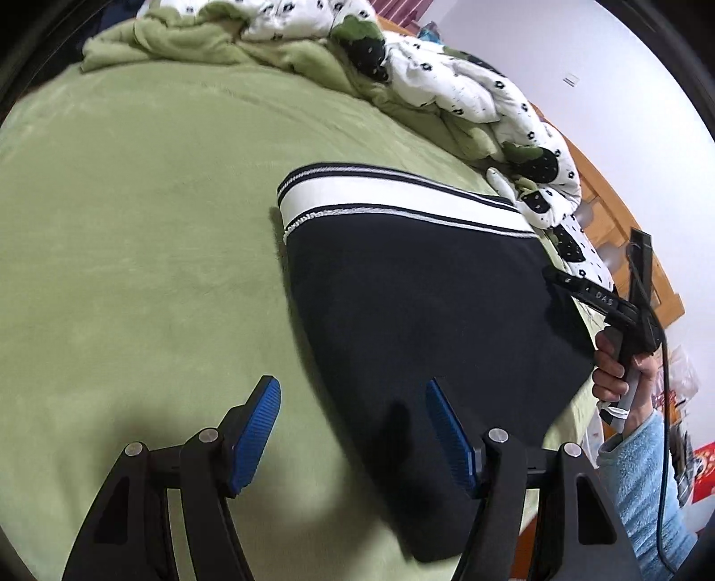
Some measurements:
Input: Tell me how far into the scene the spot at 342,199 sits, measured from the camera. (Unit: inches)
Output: 7.2 inches
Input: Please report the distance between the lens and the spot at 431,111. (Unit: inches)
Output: 21.3 inches
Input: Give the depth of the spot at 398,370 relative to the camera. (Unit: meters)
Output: 0.147 meters
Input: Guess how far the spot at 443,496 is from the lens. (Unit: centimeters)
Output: 11.4 centimeters
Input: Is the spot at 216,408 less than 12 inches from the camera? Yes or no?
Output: yes
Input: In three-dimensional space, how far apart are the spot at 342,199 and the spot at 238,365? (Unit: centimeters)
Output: 12.9 centimeters
